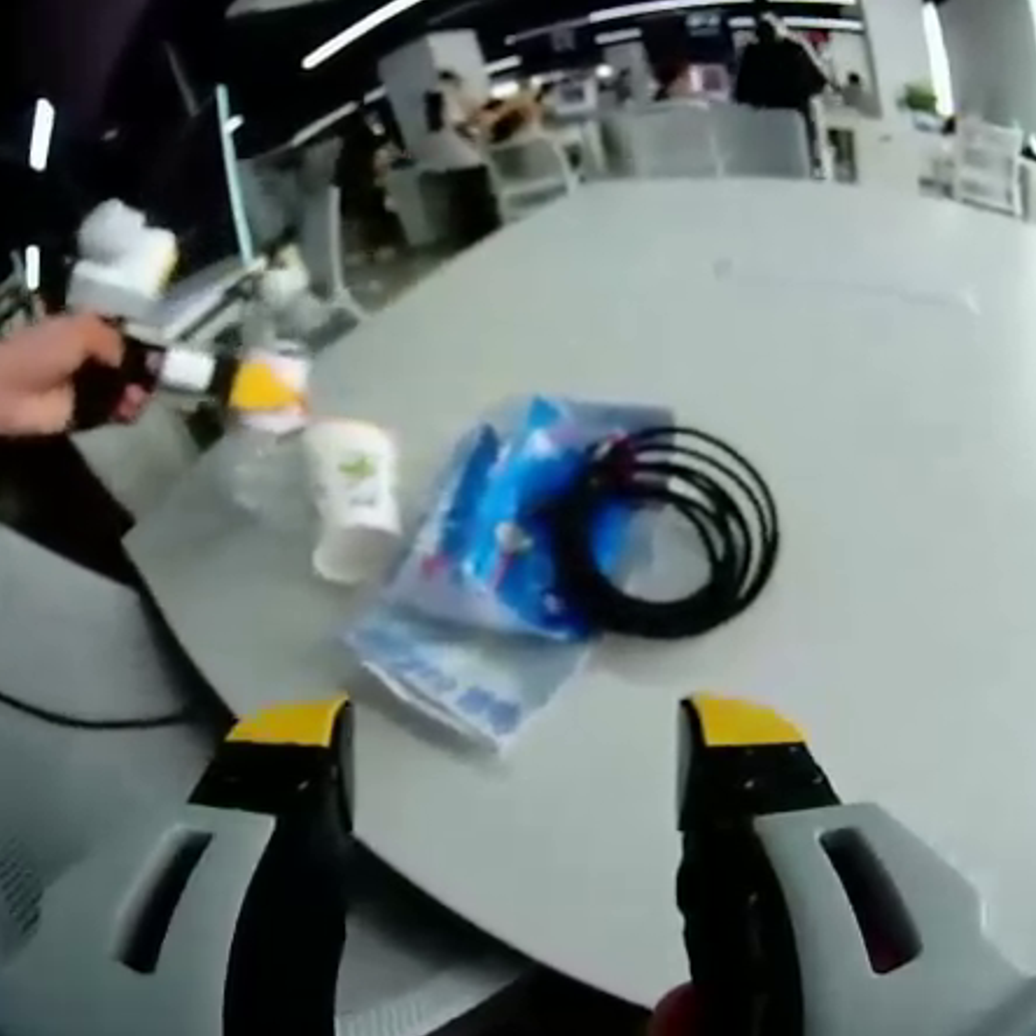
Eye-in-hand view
[request] Quick question, how long is the paper cup at (x=353, y=458)? Use a full sentence.
[reply] The span of the paper cup at (x=353, y=458) along its longest direction is 3.8 in.
[request] How wide is the paper cup at (x=353, y=458), for grasping purposes? Use a full sentence.
[reply] The paper cup at (x=353, y=458) is approximately 1.8 in in width.
[request] Along the viewing direction, how far away is the paper cup at (x=353, y=458)? Use a full sentence.
[reply] The scene depth at the paper cup at (x=353, y=458) is 11.0 in.
